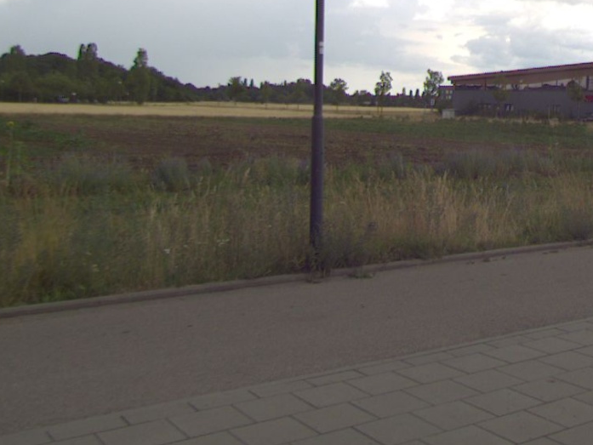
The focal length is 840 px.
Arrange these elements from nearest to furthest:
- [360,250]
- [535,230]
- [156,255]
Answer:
1. [156,255]
2. [360,250]
3. [535,230]

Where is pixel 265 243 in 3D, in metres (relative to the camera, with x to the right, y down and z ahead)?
(-0.24, 0.18, 7.81)

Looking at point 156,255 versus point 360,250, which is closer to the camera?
point 156,255

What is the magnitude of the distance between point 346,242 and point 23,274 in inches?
99.4

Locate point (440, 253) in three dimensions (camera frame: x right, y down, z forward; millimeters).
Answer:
(1369, 293, 8066)

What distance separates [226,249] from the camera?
7519 mm

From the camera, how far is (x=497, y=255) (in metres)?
8.11

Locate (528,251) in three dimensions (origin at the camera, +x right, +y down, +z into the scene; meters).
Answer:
(2.31, 0.31, 8.29)

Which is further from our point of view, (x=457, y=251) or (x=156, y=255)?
(x=457, y=251)

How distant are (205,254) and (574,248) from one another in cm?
366

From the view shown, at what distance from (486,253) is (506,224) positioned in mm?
2455

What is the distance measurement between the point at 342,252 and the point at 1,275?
2611mm

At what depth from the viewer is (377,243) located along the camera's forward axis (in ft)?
26.1

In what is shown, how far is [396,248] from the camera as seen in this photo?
26.2 feet

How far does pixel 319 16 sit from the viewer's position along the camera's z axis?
24.1 ft

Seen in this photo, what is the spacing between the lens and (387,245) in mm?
7983

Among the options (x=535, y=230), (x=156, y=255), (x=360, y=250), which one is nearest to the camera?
(x=156, y=255)

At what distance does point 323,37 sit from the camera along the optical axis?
24.2ft

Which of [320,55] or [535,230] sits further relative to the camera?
[535,230]

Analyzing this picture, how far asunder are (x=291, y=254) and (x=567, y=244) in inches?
123

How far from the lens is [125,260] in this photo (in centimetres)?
725

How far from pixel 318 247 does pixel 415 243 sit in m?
1.13

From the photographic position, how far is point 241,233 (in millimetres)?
7654
